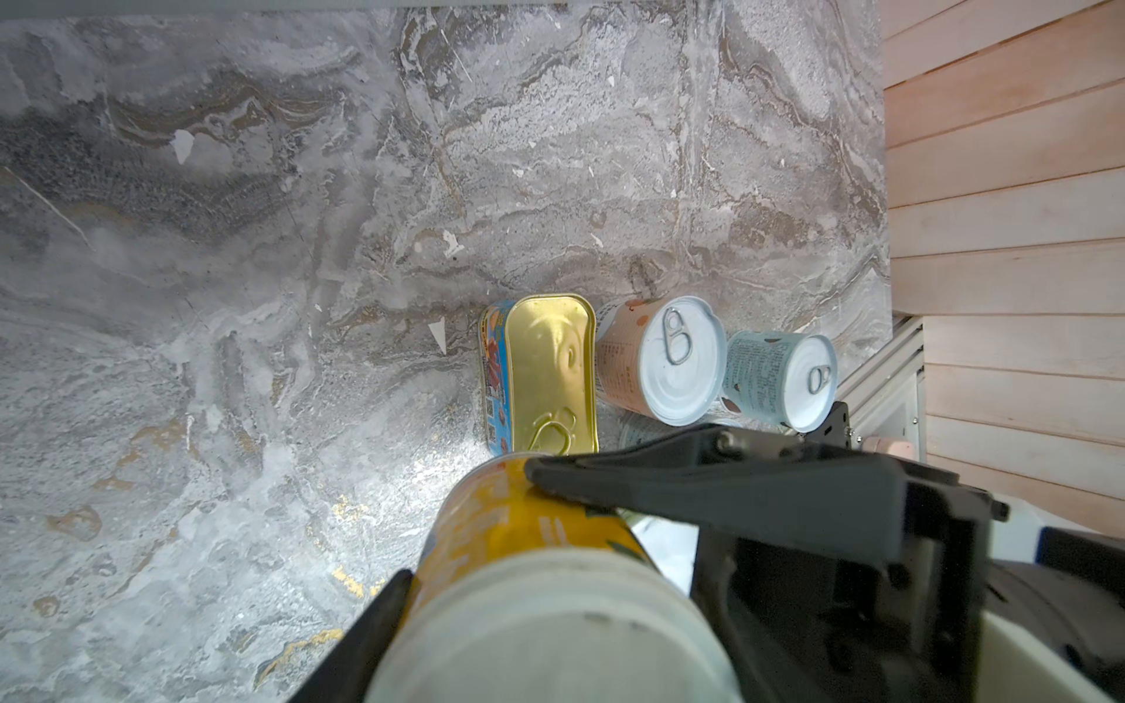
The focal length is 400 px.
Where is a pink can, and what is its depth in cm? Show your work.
Pixel: (664, 359)
Edge pixels: (662, 299), (662, 422)
Size in the image = 422 - 299 = 123 px
Actual size ≈ 6.9 cm
Depth = focal length · actual size / size in the image = 400 · 6.9 / 123 = 22.4 cm
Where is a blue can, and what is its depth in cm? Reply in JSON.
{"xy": [786, 379], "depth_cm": 29.9}
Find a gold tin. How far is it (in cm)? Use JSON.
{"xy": [551, 371], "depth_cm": 21.3}
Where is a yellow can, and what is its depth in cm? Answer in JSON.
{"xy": [517, 548], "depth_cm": 7.0}
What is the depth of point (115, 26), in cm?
15.5
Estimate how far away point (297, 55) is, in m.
0.183
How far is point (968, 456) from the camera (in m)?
0.561
